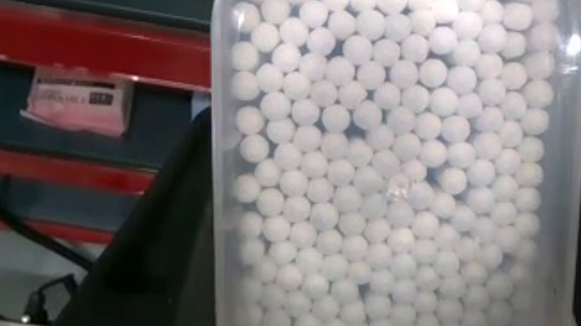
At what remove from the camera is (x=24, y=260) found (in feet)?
4.352

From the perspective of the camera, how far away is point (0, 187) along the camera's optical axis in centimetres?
121.4

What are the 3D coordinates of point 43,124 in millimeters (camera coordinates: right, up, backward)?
(-305, 47, -755)

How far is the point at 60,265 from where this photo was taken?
1.326 meters

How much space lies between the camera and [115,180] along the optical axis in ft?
2.540

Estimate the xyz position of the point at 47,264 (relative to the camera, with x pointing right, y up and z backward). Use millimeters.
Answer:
(-523, -218, -1326)

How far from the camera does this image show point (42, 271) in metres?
1.325

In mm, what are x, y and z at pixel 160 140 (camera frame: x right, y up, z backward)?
(-164, 27, -760)

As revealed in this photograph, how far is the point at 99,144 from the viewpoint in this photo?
755 mm

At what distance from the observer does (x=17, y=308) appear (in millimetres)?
1301

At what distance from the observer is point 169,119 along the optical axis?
76.6 centimetres

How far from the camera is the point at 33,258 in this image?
1327 mm
